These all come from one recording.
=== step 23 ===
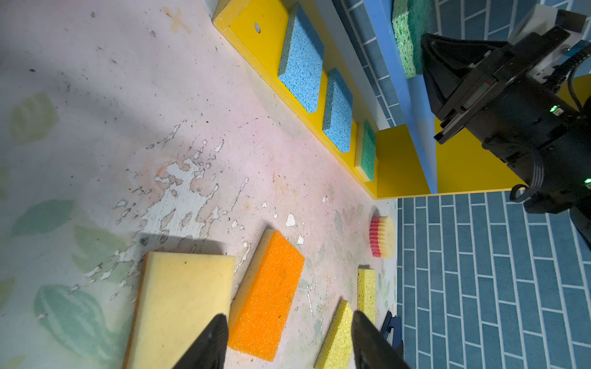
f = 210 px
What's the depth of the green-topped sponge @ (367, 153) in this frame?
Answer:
~46.3 cm.
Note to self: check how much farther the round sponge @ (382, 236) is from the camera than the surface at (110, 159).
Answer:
~37.2 cm.
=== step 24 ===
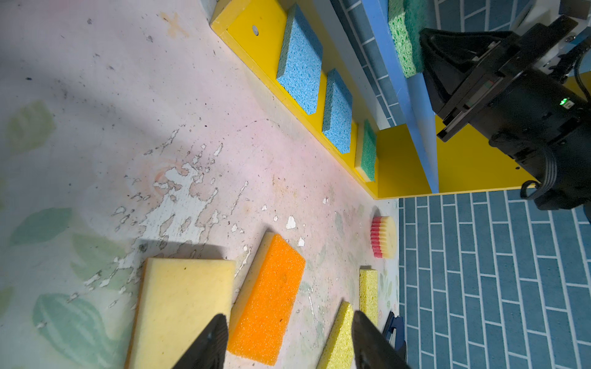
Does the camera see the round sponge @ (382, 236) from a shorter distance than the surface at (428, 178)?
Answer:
No.
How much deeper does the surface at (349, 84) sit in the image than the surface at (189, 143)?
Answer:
~27.1 cm.
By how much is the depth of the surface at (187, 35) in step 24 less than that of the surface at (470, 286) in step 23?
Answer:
46.6 cm.
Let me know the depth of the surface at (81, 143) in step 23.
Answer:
~13.4 cm.
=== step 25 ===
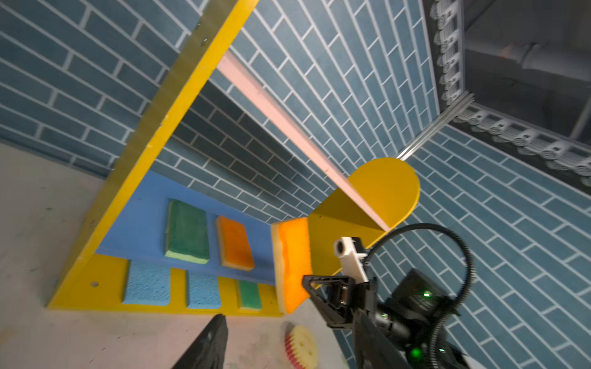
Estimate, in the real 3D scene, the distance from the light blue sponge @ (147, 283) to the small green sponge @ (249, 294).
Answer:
~25.5 cm.
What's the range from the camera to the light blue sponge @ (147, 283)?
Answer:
~39.9 cm.
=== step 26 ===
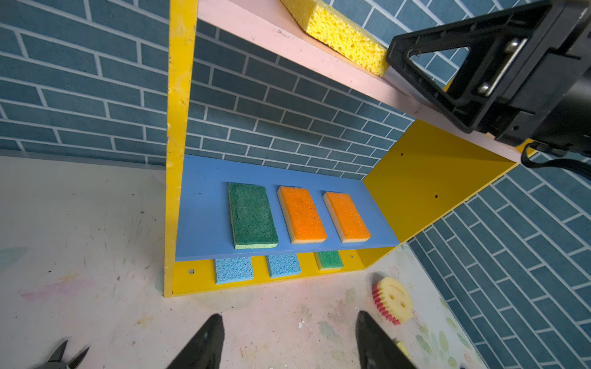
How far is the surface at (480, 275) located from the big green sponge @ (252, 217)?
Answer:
~76.1 cm.
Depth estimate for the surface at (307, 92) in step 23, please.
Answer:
~29.4 cm.
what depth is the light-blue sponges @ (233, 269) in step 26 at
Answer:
~42.6 cm.
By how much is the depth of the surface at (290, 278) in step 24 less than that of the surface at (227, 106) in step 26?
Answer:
23.8 cm.
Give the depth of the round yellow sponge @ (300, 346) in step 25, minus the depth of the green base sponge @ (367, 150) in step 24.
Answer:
11.0 cm.
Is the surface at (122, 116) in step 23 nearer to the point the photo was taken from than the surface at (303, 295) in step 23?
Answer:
Yes.
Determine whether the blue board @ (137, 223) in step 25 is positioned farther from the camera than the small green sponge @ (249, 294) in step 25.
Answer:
No.
